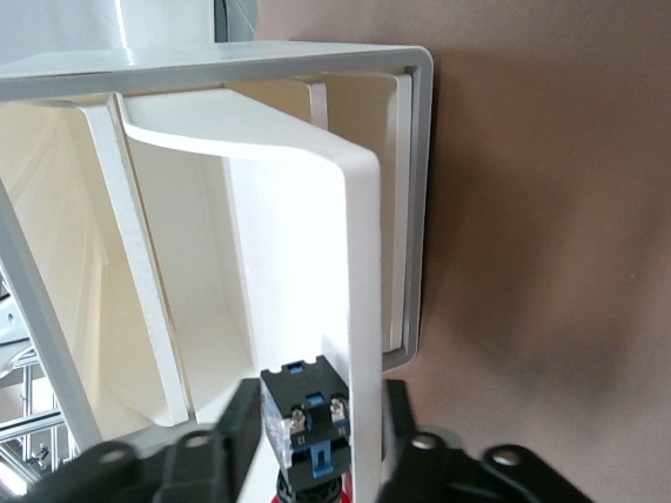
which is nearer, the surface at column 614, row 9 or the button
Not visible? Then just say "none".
button
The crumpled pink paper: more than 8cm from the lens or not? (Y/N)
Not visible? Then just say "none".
none
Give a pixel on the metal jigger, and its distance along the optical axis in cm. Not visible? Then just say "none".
none
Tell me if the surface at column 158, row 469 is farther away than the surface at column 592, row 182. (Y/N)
N
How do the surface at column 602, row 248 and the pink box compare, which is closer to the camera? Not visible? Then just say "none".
none
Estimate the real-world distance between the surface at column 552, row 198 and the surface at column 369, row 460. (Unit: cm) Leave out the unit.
18
